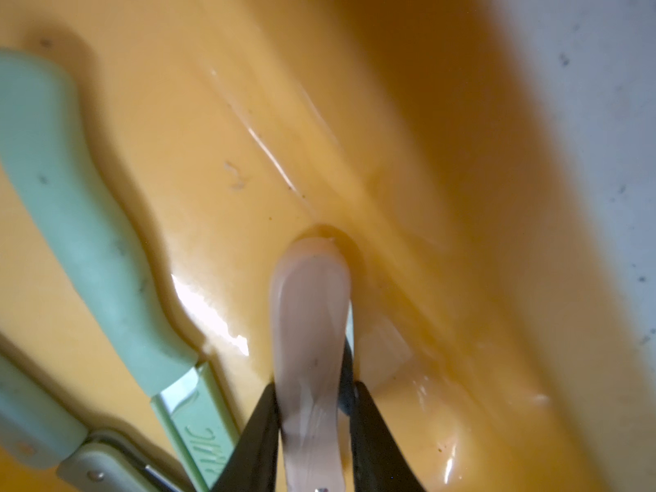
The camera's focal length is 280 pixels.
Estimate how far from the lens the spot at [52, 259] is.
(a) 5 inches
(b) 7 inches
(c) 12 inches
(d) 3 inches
d

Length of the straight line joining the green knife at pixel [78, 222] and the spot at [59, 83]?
1 inch.

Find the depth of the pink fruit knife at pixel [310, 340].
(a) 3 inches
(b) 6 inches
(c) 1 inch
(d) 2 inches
a

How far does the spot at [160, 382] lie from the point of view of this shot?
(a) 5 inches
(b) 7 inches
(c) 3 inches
c

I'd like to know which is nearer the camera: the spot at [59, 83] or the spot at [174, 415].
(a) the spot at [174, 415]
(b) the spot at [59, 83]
b

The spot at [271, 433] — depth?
3 inches.

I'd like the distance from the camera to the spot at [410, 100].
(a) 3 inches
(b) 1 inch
a

